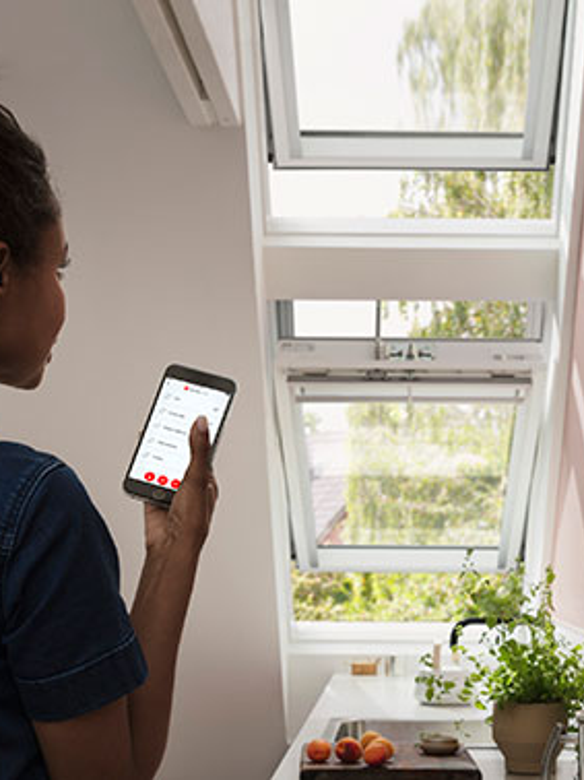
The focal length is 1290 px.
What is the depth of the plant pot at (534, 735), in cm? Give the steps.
Edge pixels: (491, 723), (567, 723)
Real size ≈ 13.3 cm
Apparent size = 567 − 491 = 76 px
Distance from the camera = focal length × real size ÷ apparent size = 1290 × 13.3 ÷ 76 = 225.8 cm
